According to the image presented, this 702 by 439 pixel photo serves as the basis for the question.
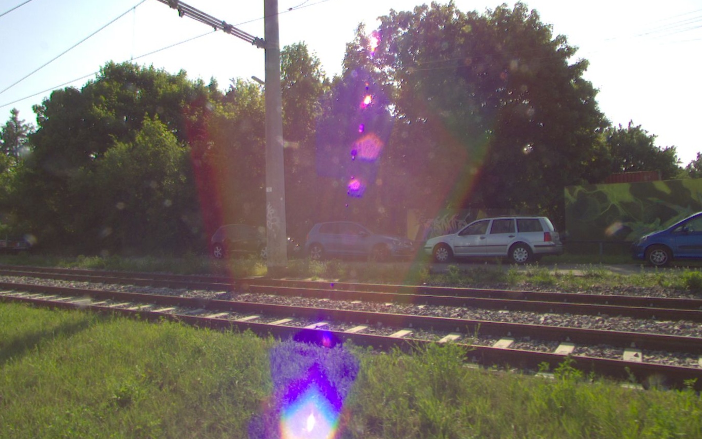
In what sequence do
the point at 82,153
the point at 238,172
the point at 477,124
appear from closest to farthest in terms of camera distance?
the point at 238,172, the point at 82,153, the point at 477,124

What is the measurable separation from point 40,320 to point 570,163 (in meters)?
30.5

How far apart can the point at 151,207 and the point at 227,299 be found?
19.0 m

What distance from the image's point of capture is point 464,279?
35.6 ft

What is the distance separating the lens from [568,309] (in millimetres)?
7431

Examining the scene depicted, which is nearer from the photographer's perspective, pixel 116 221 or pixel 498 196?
pixel 116 221

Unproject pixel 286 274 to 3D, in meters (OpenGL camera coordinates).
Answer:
(-1.72, -1.42, -13.41)

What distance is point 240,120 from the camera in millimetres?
23247

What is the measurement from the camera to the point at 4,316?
6032 millimetres

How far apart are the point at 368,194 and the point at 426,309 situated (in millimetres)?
13513

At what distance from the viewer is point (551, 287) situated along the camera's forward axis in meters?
9.88

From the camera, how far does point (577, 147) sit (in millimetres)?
34631

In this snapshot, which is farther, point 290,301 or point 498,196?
point 498,196

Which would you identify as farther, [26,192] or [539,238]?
[26,192]

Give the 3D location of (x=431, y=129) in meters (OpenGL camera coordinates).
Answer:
(5.07, 5.50, -32.30)

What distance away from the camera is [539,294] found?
29.7 feet

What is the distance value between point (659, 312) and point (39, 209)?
3441 centimetres

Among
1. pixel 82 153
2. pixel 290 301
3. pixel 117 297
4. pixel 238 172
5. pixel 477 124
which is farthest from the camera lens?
pixel 477 124

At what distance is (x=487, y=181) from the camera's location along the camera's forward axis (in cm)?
3107

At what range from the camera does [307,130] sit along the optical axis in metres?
22.8

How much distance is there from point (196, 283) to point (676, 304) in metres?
10.5

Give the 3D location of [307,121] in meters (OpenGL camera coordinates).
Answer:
(-2.09, 4.46, -23.95)

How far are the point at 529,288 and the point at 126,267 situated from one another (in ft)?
41.9
